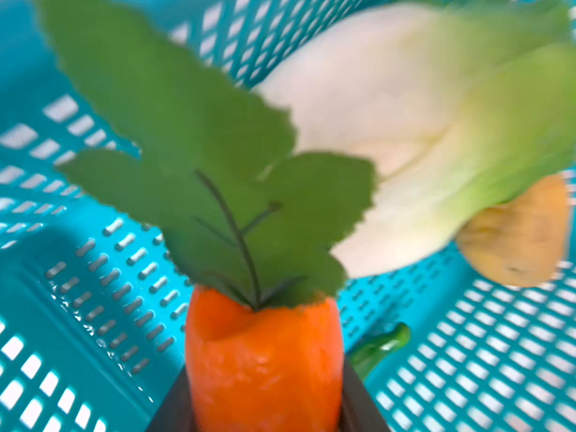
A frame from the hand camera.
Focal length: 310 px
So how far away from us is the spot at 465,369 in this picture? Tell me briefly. Approximately 0.221 meters.
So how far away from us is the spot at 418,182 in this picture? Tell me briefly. Approximately 0.119 meters.
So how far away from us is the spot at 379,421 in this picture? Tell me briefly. Approximately 0.071 meters.
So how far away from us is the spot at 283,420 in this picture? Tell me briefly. Approximately 0.067 meters.
